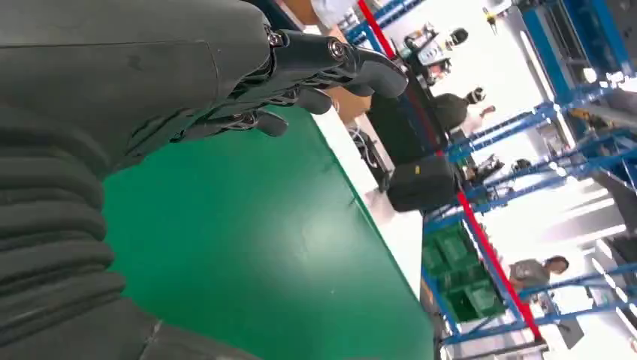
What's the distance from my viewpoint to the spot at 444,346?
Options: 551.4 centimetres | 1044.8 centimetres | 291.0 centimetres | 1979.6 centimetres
291.0 centimetres
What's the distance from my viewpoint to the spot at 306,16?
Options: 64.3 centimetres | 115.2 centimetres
115.2 centimetres
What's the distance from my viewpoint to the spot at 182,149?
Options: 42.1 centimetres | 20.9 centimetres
42.1 centimetres
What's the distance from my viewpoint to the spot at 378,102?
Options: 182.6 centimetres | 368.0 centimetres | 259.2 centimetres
182.6 centimetres
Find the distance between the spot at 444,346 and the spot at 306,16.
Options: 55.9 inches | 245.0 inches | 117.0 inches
117.0 inches
